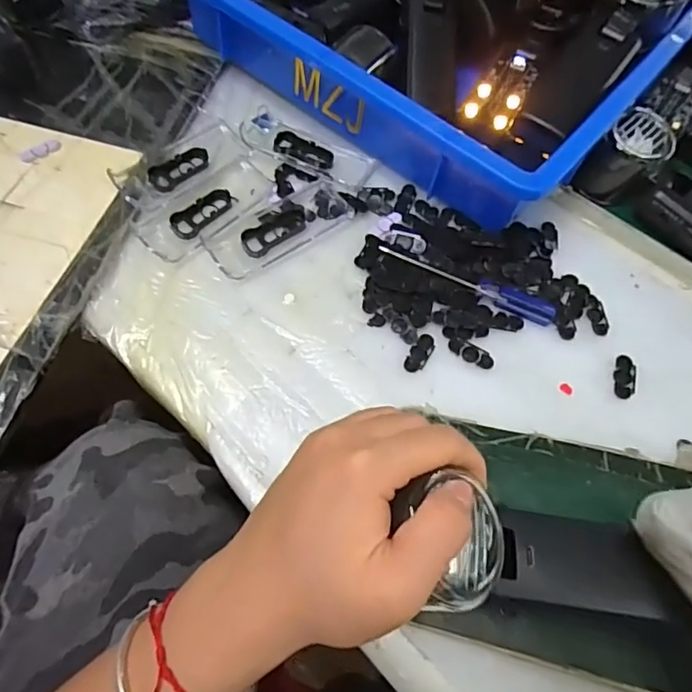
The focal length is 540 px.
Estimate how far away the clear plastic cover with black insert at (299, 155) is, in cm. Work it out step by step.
Opposite edges: (240, 124), (370, 177)
Physical size ≈ 11.2 cm
Apparent size = sqrt((370 - 240)^2 + (177 - 124)^2) = 140 px
Depth = focal length * physical size / apparent size = 540 * 11.2 / 140 = 43.2 cm
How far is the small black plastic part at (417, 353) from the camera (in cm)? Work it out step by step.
Opposite edges: (430, 335), (408, 371)
Physical size ≈ 2.8 cm
Apparent size = sqrt((430 - 408)^2 + (371 - 335)^2) = 42 px
Depth = focal length * physical size / apparent size = 540 * 2.8 / 42 = 36.0 cm
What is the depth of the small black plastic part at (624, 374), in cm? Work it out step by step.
Opposite edges: (624, 355), (624, 399)
Physical size ≈ 2.8 cm
Apparent size = 399 - 355 = 44 px
Depth = focal length * physical size / apparent size = 540 * 2.8 / 44 = 34.4 cm
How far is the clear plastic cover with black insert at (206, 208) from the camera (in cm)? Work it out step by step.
Opposite edges: (149, 249), (277, 162)
Physical size ≈ 11.6 cm
Apparent size = sqrt((277 - 149)^2 + (249 - 162)^2) = 155 px
Depth = focal length * physical size / apparent size = 540 * 11.6 / 155 = 40.4 cm
